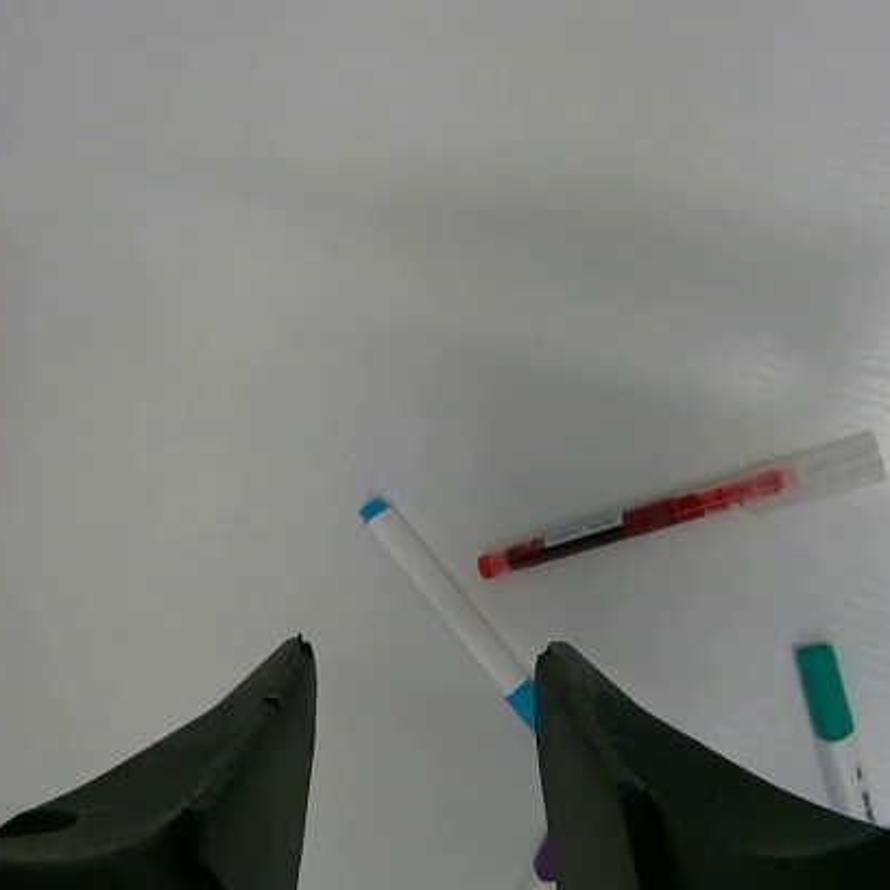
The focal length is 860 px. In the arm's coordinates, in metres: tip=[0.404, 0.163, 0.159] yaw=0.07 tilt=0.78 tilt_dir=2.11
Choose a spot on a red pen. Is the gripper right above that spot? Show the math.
Red pen: at (849, 463)
Going straight down, the gripper lands at: (628, 518)
Offset right in the image: about 0.069 m
Offset up in the image: about 0.021 m
Image right, in the arm's axes = (cos(yaw), sin(yaw)) = (cos(0.07), sin(0.07)) = (0.998, 0.070)
Image up, in the arm's axes = (-sin(yaw), cos(yaw)) = (-0.070, 0.998)
Move = offset right * image right + offset up * image up = 0.069 * (0.998, 0.070) + 0.021 * (-0.070, 0.998) = (0.067, 0.026) m
Target = tip + move = (0.404, 0.163) + (0.067, 0.026) = (0.471, 0.189) m
Distance to move = sqrt(0.067^2 + 0.026^2) = 0.072 m
Lined up (within 0.02 m)? 0.072 >= 0.02, so no
